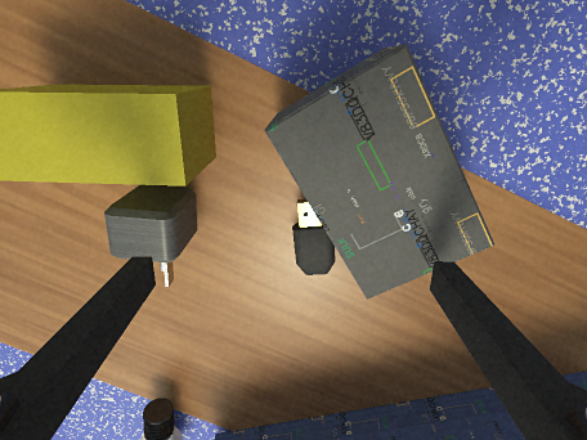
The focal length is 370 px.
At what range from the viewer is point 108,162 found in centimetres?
12.2

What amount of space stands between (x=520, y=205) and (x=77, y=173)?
0.18 meters

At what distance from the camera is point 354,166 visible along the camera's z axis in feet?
0.38

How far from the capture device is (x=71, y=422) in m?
0.24

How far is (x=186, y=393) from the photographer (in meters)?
0.22

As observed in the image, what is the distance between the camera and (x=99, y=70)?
149 millimetres

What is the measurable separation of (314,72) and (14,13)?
0.12 metres

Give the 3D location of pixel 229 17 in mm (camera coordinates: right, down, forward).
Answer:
(-25, -78, 139)

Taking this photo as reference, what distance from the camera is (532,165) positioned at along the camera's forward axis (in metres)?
0.15

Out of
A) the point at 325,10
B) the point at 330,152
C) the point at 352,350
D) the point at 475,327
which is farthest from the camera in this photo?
the point at 352,350

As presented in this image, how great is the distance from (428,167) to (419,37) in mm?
58

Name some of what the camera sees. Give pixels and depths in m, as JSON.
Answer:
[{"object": "charger", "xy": [152, 224], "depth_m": 0.138}, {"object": "box", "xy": [380, 173], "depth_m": 0.116}, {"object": "plug", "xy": [312, 242], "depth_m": 0.165}, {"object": "block", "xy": [99, 133], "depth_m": 0.118}, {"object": "bulb", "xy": [160, 434], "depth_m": 0.206}]

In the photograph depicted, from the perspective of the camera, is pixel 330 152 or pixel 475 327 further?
pixel 330 152

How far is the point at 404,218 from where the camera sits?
122 mm

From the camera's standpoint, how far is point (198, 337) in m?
0.20

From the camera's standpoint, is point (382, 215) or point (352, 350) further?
point (352, 350)

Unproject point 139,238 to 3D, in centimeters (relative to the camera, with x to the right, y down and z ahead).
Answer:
(-6.0, 0.7, 14.1)

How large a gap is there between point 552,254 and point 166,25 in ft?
0.64
